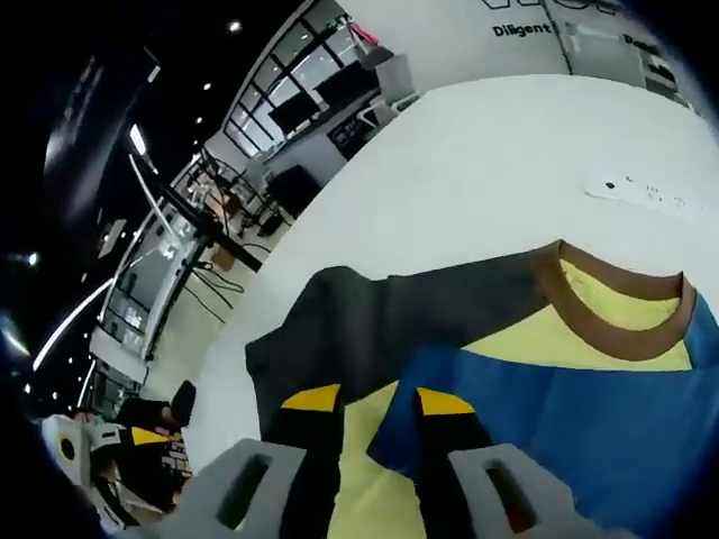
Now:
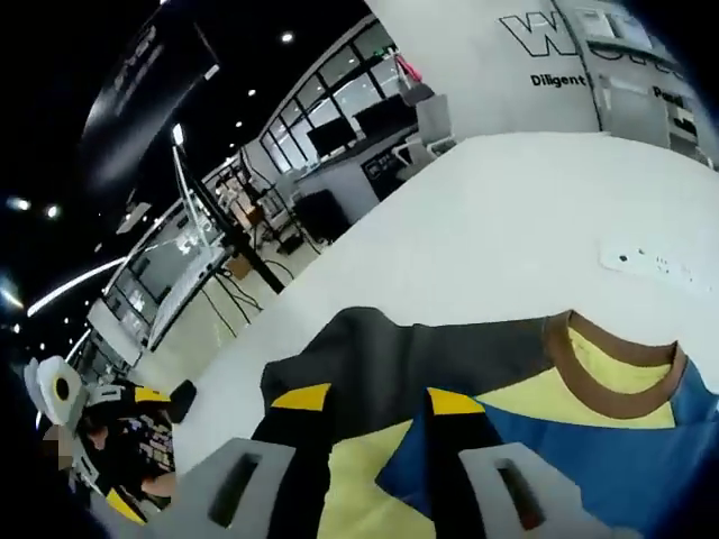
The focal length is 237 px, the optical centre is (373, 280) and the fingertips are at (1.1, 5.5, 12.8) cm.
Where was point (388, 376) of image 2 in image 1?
[367, 336]
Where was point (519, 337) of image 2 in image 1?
[506, 275]
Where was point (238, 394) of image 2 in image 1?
[232, 383]
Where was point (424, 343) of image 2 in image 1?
[400, 295]
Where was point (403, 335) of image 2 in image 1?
[378, 289]
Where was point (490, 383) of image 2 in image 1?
[481, 329]
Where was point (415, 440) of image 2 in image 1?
[404, 404]
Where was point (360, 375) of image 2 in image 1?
[338, 338]
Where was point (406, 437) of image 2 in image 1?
[394, 399]
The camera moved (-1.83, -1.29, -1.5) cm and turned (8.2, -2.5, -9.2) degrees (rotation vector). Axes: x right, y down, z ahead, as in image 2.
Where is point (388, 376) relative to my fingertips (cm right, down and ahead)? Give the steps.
In image 1: (367, 336)
Lens distortion: small
Without the rotation = (367, 336) rotated by (-8.2, 2.5, 9.2) degrees = (365, 372)
Shift in x = 365 − 388 = -23 px
Pixels from centre = 365 − 373 = -8 px
Depth = (focal length × move right − pixels from centre × move ahead) / shift = (237 × (-1.83) − (-8) × (-1.5)) / (-23) = (-433.71 − 12) / (-23) = -445.71 / (-23) = 19.4 cm
Right of the camera ≈ 1.3 cm
Down from the camera ≈ 8.4 cm
From the fingertips = (right, down, depth) − fingertips = (1.3, 8.4, 19.4) − (1.1, 5.5, 12.8) = (0.2, 2.9, 6.6) cm
Between the fingers? no
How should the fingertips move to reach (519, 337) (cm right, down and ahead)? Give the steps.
In image 1: (506, 275)
Lens distortion: too large to triangulate
Depth ≈ 16.2 cm
Right of the camera ≈ 11.8 cm
Down from the camera ≈ 4.6 cm
From the fingertips = (right, down, depth) − fingertips = (11.8, 4.6, 16.2) − (1.1, 5.5, 12.8) = (10.7, -0.9, 3.4) cm
Between the fingers? no
